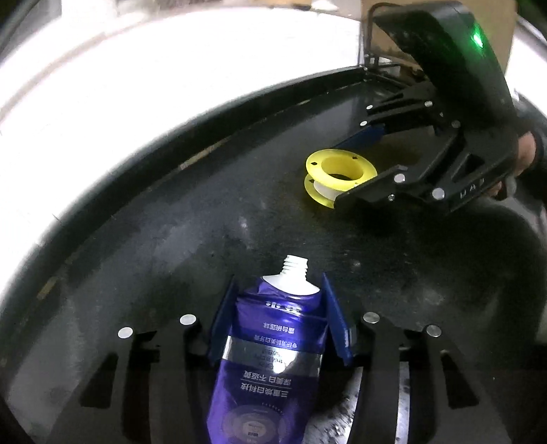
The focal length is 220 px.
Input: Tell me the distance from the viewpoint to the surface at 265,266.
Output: 16.5 cm
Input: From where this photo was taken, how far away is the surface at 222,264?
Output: 16.9 cm
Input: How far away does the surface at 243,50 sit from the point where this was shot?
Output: 22.8 cm
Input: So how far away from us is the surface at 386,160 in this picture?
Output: 24.2 cm
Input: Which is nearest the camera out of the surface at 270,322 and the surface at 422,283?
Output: The surface at 270,322
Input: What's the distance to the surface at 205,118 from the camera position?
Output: 24.4 cm
